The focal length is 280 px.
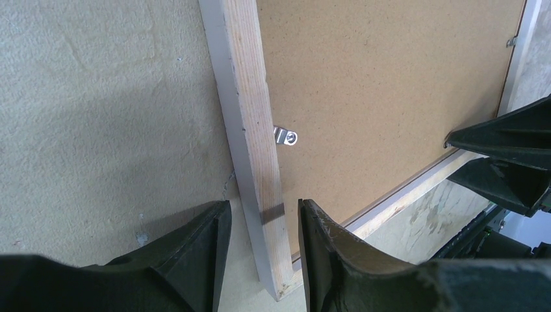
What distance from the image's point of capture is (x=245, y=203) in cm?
15.5

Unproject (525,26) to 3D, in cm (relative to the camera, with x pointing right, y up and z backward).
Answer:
(24.9, 13.4, -28.0)

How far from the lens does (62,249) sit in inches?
4.44

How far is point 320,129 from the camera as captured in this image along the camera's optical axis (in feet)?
0.537

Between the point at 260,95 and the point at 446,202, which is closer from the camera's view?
the point at 260,95

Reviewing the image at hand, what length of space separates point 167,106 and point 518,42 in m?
0.355

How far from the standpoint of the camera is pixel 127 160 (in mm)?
116

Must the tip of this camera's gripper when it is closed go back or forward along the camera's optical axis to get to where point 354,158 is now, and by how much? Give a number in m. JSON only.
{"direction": "forward", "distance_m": 0.044}

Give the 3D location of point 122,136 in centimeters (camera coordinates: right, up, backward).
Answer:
(-6.4, 0.9, -11.2)

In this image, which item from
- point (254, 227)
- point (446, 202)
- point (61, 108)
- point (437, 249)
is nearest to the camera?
point (61, 108)

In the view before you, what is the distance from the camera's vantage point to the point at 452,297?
31 mm

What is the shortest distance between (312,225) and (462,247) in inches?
16.69

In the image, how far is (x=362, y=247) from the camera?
84 mm

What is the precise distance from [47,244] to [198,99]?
3.28 inches

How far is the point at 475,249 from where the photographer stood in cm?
44.0

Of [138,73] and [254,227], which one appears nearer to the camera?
[138,73]

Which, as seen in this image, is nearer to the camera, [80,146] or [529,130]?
[80,146]

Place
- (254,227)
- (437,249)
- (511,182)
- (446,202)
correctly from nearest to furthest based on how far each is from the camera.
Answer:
1. (254,227)
2. (511,182)
3. (446,202)
4. (437,249)

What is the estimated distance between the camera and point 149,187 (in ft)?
0.411

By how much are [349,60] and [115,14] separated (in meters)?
0.116

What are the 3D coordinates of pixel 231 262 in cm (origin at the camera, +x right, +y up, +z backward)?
(-2.9, -6.3, -17.0)

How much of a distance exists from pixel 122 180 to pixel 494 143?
0.282m

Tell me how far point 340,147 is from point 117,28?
132mm

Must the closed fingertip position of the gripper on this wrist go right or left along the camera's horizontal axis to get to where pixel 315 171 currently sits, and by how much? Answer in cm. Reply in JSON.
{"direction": "right", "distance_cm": 3.0}

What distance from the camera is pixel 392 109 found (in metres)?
0.199

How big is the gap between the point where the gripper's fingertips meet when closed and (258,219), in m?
0.008

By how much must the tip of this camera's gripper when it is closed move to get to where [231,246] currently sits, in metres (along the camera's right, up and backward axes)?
(-0.021, -0.027, -0.017)
